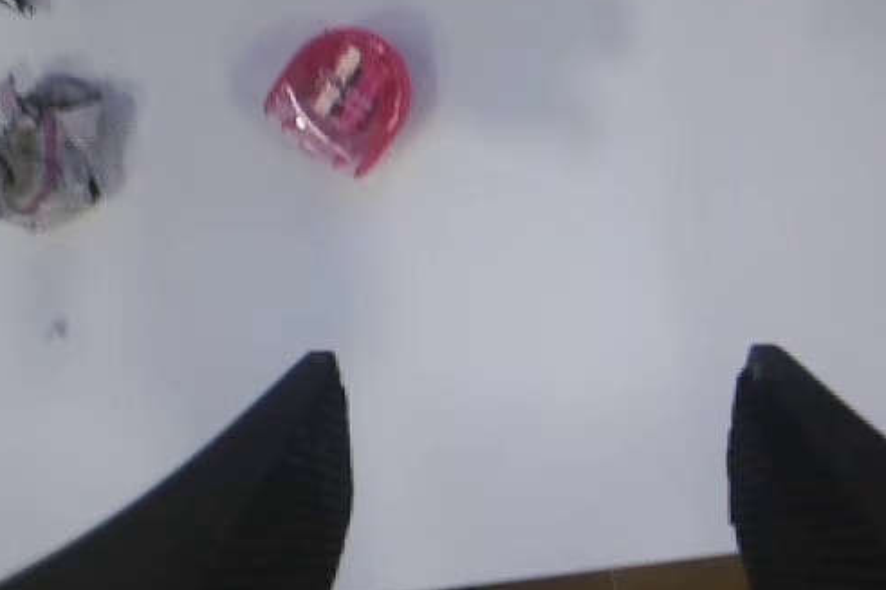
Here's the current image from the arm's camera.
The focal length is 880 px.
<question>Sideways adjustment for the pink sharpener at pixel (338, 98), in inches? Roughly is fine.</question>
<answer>2 to the left</answer>
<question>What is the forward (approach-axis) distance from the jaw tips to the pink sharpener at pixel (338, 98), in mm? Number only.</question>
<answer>152</answer>
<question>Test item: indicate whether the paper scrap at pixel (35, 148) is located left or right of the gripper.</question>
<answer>left</answer>
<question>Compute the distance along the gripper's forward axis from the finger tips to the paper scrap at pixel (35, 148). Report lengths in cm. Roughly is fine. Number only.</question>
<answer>14</answer>
